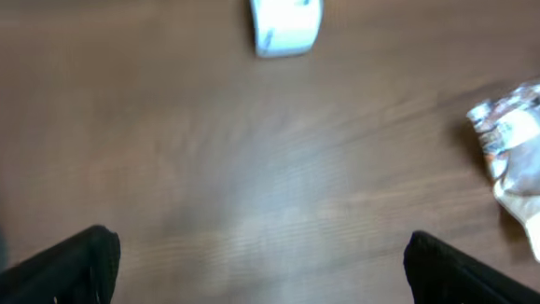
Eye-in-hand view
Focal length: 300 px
(1) Along the gripper's pointing direction, how far is the fingertip plane from the snack bag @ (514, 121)? Report lengths in centimetres. Tell me briefly.
Solution: Looks like 28.7 centimeters.
(2) left shift needed to align gripper with the snack bag? Return a boolean.
Solution: False
